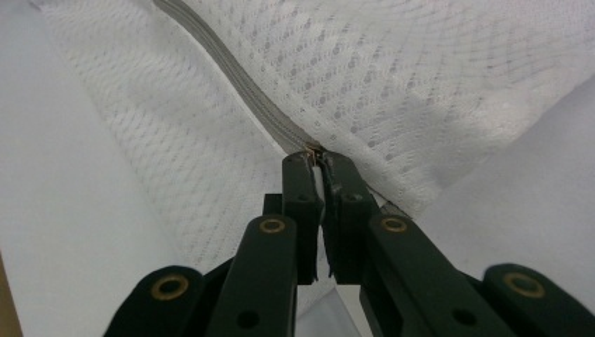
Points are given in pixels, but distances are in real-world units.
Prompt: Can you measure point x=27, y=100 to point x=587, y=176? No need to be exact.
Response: ~287 millimeters

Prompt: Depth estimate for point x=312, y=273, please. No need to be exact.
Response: ~81 millimeters

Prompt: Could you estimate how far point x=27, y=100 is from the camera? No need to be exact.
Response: ~189 millimeters

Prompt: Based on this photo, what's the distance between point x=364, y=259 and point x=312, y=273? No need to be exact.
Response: ~14 millimeters

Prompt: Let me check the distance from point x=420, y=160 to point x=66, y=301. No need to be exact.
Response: ~168 millimeters

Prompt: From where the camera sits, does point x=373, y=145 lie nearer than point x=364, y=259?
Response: No

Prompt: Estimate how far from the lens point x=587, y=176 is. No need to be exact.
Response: ~107 millimeters

